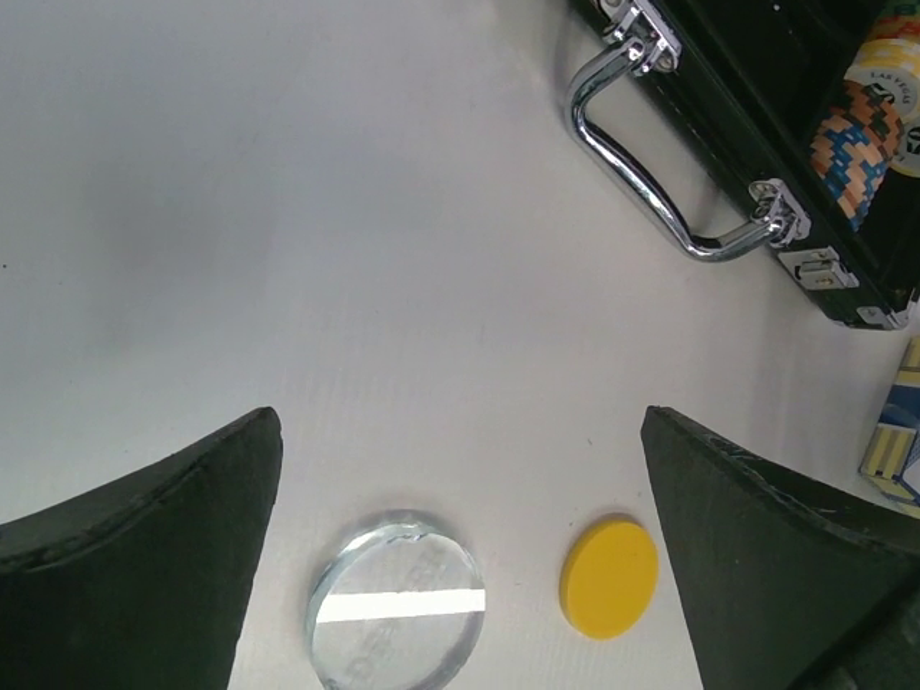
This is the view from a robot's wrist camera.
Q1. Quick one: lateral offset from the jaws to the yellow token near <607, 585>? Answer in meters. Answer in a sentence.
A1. Measured sideways from the fingers, the position of the yellow token near <607, 585> is 0.059 meters right.

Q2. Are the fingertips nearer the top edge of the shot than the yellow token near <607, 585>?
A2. Yes.

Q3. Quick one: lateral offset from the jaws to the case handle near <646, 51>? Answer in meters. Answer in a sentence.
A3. Measured sideways from the fingers, the position of the case handle near <646, 51> is 0.061 meters right.

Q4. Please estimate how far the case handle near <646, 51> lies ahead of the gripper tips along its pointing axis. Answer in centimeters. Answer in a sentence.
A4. Ignoring sideways offset, the case handle near <646, 51> is ahead of the fingertips along the approach axis by 12.4 centimeters.

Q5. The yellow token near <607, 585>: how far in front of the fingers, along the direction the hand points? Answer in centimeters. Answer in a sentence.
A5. Counting only the direction the gripper points, the yellow token near <607, 585> is ahead of the jaw tips by 0.5 centimeters.

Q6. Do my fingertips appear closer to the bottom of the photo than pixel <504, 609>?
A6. No.

